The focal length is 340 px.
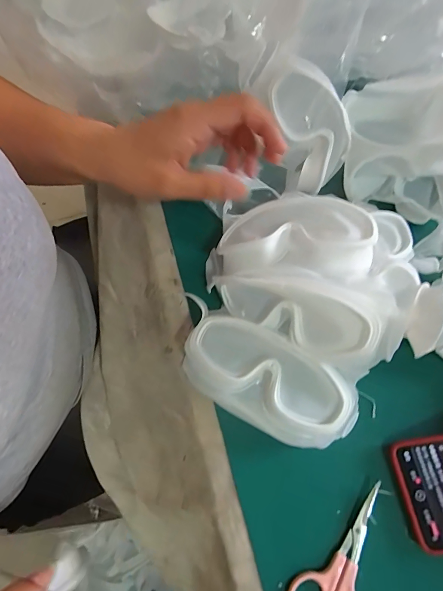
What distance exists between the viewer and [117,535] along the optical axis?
74.7cm

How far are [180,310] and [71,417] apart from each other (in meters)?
0.292

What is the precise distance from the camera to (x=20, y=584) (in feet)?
0.875

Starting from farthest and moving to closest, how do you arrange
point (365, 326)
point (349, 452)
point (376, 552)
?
1. point (376, 552)
2. point (349, 452)
3. point (365, 326)

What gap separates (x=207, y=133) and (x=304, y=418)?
8.91 inches

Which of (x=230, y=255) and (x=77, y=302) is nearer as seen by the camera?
(x=230, y=255)

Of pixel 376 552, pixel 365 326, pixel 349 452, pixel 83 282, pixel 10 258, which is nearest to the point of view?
pixel 10 258

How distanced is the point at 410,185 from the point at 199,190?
0.248 meters

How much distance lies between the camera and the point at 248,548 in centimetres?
26.2

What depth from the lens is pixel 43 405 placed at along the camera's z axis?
316 mm

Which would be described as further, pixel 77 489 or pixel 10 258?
pixel 77 489

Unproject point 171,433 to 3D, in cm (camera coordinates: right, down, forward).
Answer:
(-4.7, 12.8, 31.8)

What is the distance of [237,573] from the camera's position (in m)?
0.255

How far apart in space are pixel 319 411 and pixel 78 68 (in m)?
0.388

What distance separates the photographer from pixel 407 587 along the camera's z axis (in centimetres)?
29.3

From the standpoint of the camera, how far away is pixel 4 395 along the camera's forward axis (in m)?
0.210

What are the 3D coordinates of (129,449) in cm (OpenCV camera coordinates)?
(-9.8, 16.4, 36.4)

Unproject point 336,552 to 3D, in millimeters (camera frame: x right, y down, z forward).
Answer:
(86, 193, 257)

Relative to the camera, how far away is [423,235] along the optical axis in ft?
1.126

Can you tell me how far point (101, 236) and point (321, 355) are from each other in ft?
0.924

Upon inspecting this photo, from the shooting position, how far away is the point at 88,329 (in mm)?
403

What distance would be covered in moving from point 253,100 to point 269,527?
0.322 metres

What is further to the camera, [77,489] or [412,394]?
[77,489]
